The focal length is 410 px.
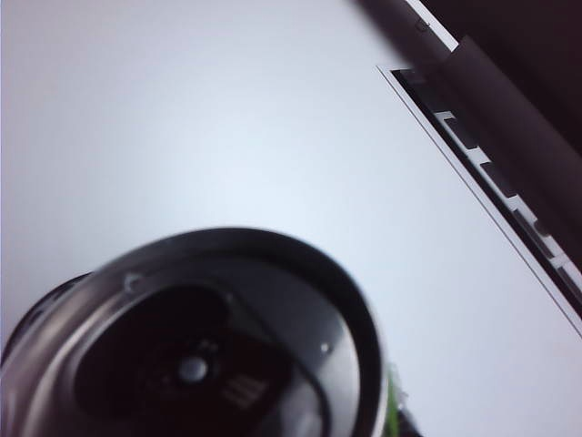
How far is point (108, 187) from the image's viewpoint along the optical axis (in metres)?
0.31

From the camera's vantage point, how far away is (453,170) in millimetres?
451

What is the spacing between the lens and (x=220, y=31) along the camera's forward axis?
0.46 m

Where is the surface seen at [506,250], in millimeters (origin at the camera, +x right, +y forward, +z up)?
(206, 406, -33)

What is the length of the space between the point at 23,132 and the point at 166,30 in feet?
0.62

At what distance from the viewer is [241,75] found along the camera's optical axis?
42.7 centimetres

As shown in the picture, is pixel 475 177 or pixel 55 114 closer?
pixel 55 114

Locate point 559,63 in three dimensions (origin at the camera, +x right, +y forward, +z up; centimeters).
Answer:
(29.2, 45.9, 17.0)

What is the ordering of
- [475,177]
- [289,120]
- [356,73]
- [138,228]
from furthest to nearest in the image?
[356,73], [475,177], [289,120], [138,228]

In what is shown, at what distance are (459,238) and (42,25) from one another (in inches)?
17.05

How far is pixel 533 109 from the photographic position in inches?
18.55

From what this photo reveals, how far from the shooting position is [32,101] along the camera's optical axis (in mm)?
326

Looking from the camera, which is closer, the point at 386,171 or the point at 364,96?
the point at 386,171

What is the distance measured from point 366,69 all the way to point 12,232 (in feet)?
1.34

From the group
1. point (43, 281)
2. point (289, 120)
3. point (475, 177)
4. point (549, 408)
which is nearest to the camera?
point (43, 281)

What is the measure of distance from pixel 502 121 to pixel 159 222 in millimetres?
419

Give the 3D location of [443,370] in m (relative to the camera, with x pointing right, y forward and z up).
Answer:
(0.110, 0.310, -0.114)

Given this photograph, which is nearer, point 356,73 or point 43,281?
point 43,281

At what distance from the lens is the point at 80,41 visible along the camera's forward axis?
0.38 m

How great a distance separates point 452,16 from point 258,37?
277mm

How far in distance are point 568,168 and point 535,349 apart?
21.4 cm

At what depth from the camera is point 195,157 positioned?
348mm

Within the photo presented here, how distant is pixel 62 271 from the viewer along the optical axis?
0.26 m
